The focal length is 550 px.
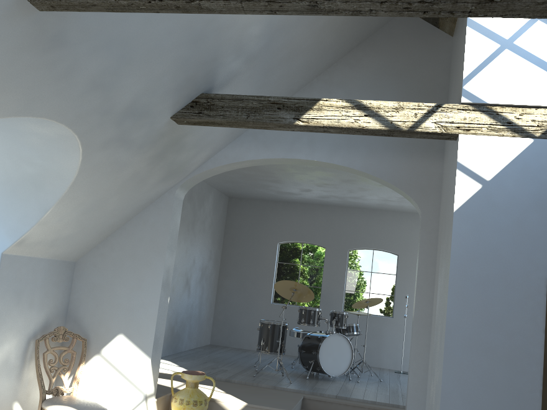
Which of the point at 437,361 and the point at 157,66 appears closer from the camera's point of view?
the point at 157,66

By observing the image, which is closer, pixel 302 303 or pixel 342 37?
pixel 342 37

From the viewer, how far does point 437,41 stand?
5.60 metres

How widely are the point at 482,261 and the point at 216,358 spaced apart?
5967mm

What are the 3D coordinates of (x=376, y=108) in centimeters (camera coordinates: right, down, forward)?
(82, -76, 433)

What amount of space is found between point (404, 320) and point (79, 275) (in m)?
6.30

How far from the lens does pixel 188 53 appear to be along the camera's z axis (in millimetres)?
4070

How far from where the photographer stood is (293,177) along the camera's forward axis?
8453 millimetres

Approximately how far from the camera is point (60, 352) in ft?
19.3

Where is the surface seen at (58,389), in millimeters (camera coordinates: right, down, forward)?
(-2110, 1812, 5457)

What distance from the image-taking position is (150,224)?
19.4 feet

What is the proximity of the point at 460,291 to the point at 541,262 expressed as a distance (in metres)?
0.60

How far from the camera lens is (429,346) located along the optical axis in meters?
5.14

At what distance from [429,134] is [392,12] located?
6.28 ft

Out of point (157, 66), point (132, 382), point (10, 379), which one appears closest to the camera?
point (157, 66)

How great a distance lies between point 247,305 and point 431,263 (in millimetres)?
6058

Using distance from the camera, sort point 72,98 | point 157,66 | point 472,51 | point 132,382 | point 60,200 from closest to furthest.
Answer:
point 72,98, point 157,66, point 472,51, point 60,200, point 132,382

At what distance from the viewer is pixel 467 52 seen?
4.24 meters

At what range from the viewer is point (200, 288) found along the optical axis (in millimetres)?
10011

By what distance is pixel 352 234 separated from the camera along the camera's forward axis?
1060 cm

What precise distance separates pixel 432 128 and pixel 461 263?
1049 millimetres

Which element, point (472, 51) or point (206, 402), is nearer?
point (472, 51)

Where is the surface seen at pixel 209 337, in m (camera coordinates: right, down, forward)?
(-1.24, 2.58, 10.77)
